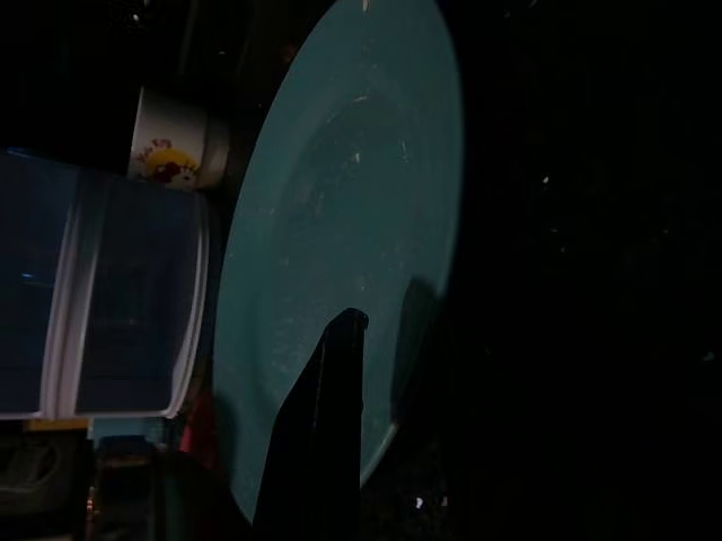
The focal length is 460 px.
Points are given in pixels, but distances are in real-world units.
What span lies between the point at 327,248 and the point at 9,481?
0.524 m

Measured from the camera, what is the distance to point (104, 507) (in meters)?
0.190

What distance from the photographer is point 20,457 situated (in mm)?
498

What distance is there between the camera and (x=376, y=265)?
15.5 cm

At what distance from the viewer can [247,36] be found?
0.420m

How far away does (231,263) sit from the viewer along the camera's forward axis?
0.918ft

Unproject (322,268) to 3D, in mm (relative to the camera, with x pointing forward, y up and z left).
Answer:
(191, -1, 18)

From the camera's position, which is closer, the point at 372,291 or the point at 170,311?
the point at 372,291

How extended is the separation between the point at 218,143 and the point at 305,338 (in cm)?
28.1

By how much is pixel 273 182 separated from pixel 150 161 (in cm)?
20.2

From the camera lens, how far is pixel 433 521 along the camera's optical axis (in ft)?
0.403

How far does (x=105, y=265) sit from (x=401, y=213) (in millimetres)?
289

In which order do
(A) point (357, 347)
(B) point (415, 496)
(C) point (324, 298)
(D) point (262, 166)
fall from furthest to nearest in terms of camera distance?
(D) point (262, 166) → (C) point (324, 298) → (B) point (415, 496) → (A) point (357, 347)

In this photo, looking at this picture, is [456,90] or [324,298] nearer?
[456,90]

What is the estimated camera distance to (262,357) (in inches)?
8.78

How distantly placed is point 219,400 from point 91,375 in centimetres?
16.3

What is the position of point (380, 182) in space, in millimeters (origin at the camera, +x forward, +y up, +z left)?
(163, 30, -5)

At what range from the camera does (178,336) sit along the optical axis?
1.214ft

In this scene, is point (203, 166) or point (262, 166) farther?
point (203, 166)

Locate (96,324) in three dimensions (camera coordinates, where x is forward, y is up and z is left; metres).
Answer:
(0.346, -0.045, 0.206)

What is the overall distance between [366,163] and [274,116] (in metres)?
0.080

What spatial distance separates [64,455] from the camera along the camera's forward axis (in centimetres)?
51.2

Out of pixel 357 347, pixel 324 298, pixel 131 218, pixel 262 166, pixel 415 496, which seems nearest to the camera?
pixel 357 347
